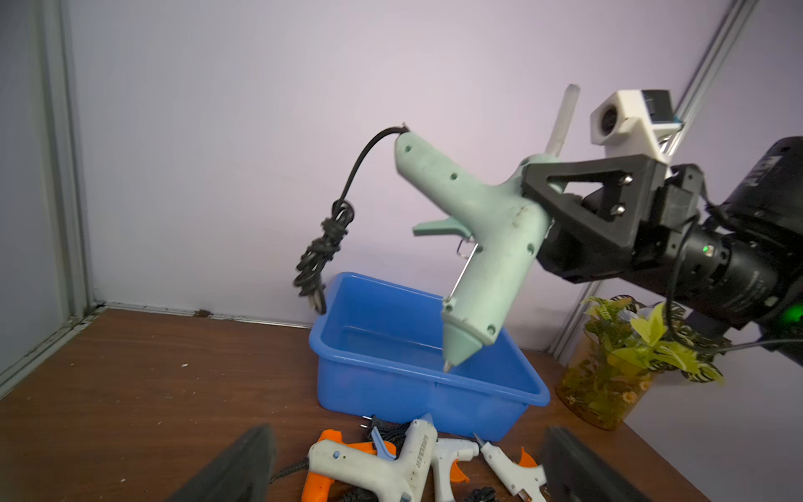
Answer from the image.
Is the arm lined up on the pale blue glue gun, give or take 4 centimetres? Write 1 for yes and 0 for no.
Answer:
0
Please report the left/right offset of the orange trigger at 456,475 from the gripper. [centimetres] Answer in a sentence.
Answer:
The lateral shift required before the jaws line up with the orange trigger at 456,475 is 8 centimetres to the right.
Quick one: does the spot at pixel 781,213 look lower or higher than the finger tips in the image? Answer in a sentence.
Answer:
In the image, the spot at pixel 781,213 appears higher than the finger tips.
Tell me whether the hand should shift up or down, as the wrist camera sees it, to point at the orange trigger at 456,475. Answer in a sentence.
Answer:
Per the wrist feed, pointing the jaws at the orange trigger at 456,475 needs a move down.
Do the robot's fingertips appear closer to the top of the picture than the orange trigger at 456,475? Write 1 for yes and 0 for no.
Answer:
1.
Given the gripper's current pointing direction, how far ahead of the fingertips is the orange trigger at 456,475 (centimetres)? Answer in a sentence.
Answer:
The forward offset of the orange trigger at 456,475 from the gripper's fingertips along the tool axis is 17 centimetres.
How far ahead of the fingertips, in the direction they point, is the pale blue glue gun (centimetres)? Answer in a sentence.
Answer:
Projected onto the approach axis, the distance from the fingertips to the pale blue glue gun comes to 13 centimetres.
